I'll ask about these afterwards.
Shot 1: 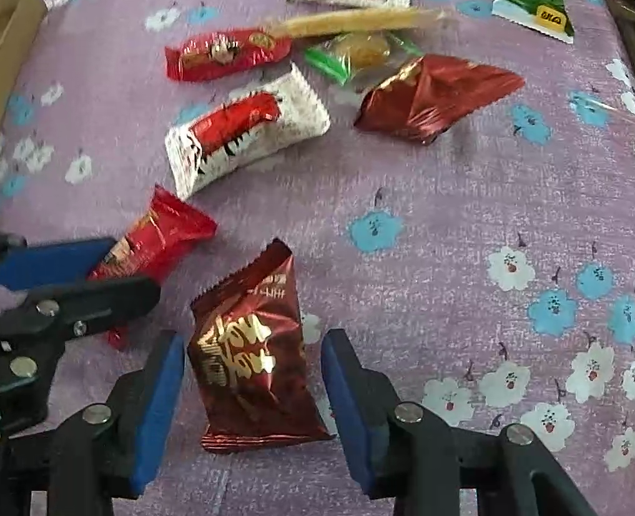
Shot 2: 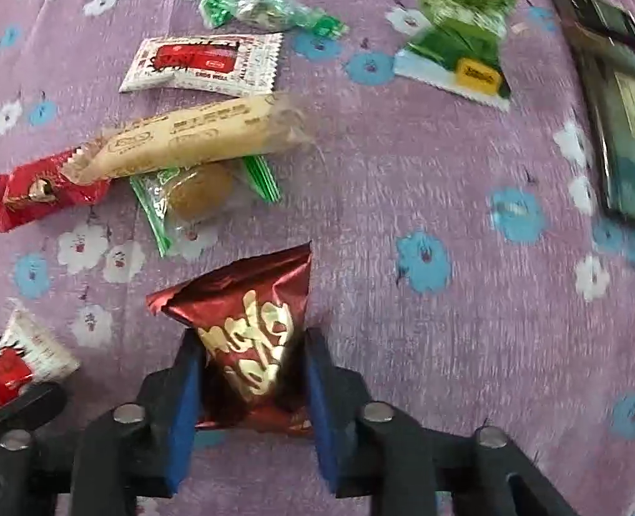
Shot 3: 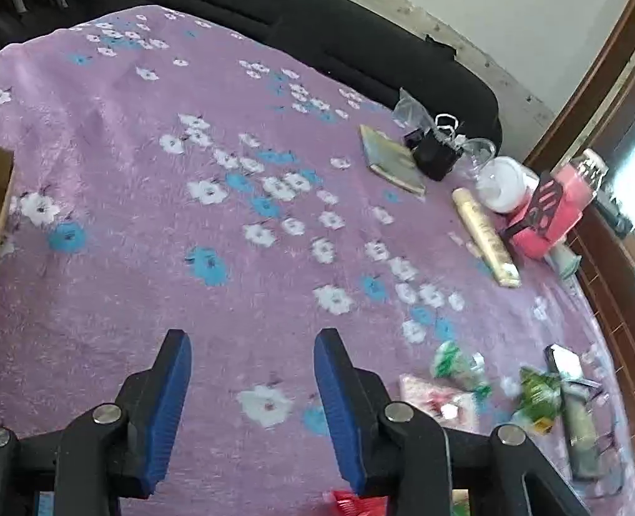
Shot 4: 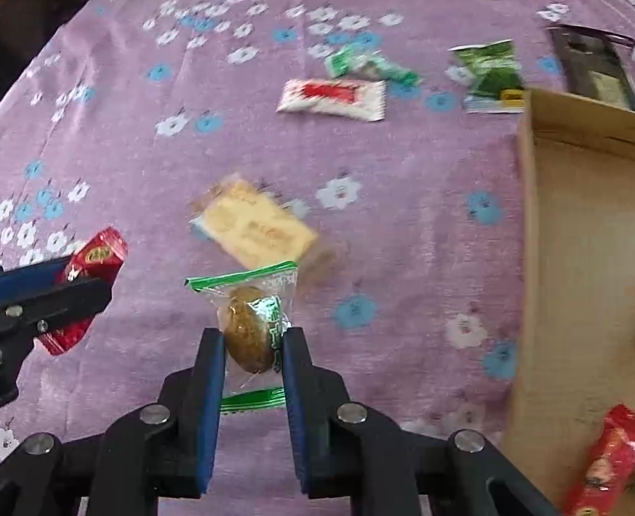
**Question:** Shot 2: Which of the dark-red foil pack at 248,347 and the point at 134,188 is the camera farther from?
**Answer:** Of the dark-red foil pack at 248,347 and the point at 134,188, the one sitting further away is the point at 134,188.

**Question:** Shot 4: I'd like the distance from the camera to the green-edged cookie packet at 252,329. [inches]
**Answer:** Along the camera's viewing axis, the green-edged cookie packet at 252,329 is 4.6 inches out.

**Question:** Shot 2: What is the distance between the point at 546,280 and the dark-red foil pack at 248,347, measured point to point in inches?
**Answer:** The distance from the point at 546,280 to the dark-red foil pack at 248,347 is 4.6 inches.

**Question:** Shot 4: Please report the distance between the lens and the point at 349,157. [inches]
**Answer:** Measured from the camera, the point at 349,157 is 9.4 inches away.

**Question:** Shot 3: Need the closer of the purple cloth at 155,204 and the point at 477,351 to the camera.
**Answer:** Of the purple cloth at 155,204 and the point at 477,351, the shallower in depth is the purple cloth at 155,204.

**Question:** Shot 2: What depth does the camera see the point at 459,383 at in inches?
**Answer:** The point at 459,383 appears at a camera distance of 5.0 inches.

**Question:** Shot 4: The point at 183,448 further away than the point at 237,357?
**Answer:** No.

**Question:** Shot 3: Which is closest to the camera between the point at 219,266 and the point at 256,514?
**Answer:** Looking at the point at 219,266 and the point at 256,514, the camera sits closer to the point at 256,514.

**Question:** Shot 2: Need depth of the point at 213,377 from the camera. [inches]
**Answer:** Looking through the camera, the point at 213,377 is about 4.1 inches away.

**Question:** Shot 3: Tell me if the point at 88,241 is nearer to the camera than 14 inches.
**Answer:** Yes.

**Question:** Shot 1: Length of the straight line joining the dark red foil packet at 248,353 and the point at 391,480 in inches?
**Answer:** The distance from the dark red foil packet at 248,353 to the point at 391,480 is 2.4 inches.

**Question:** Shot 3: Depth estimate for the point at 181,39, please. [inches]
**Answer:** The estimated depth of the point at 181,39 from the camera is 17.2 inches.

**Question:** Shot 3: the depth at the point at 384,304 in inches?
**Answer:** The camera is separated from the point at 384,304 by 11.0 inches.

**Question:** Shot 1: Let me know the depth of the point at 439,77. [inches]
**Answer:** Along the camera's viewing axis, the point at 439,77 is 4.9 inches out.

